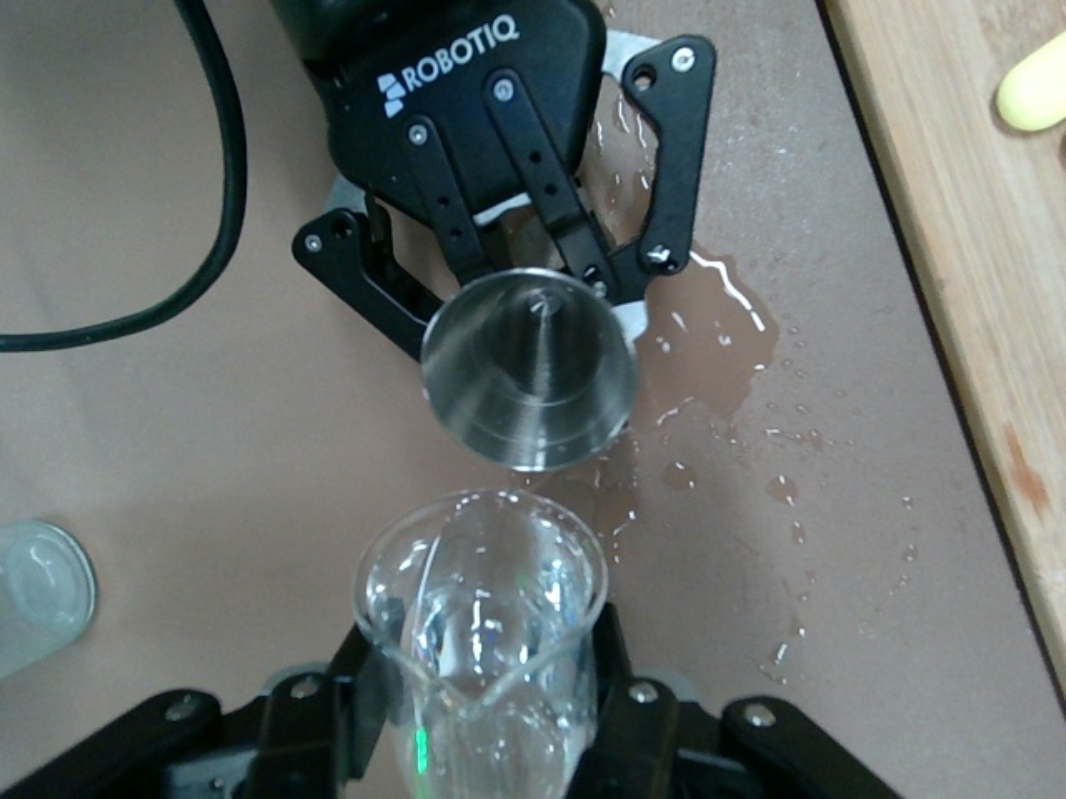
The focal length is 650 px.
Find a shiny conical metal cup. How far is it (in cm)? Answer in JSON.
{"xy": [527, 357], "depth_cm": 15.8}
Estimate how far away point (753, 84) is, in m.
0.236
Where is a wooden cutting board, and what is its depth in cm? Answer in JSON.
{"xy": [975, 187], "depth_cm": 20.9}
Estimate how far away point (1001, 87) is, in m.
0.201
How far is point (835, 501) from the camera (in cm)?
24.8
